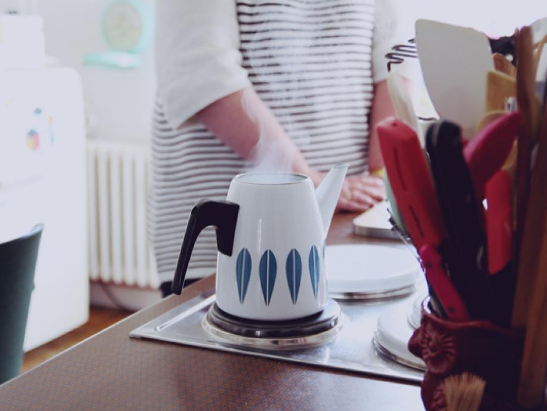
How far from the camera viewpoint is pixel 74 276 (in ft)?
9.05

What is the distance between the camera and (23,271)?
1.11 meters

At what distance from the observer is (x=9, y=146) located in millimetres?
2407

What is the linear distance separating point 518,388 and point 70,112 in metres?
2.44

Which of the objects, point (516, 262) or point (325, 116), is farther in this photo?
point (325, 116)

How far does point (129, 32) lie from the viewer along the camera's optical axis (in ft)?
9.14

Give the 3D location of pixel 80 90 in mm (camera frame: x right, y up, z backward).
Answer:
(-742, 442, -2700)

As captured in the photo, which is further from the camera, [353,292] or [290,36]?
[290,36]

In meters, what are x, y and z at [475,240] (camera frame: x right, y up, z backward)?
(0.13, -0.02, -0.46)

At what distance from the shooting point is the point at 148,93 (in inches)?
112

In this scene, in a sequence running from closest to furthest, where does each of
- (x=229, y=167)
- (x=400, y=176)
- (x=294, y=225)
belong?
(x=400, y=176)
(x=294, y=225)
(x=229, y=167)

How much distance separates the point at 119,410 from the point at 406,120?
1.02 ft

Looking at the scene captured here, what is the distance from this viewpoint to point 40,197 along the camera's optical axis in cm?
259

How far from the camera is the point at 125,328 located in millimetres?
721

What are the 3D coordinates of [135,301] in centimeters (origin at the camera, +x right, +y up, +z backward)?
(-60, -42, -307)

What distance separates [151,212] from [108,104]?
1637 mm

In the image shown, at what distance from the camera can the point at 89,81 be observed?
2955 mm

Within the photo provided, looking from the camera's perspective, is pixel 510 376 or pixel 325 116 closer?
pixel 510 376

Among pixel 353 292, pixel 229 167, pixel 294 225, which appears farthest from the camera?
pixel 229 167

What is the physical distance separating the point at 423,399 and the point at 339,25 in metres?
0.94

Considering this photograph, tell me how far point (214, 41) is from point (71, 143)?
1663 mm

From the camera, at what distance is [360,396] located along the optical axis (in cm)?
57

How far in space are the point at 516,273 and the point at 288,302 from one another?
259mm
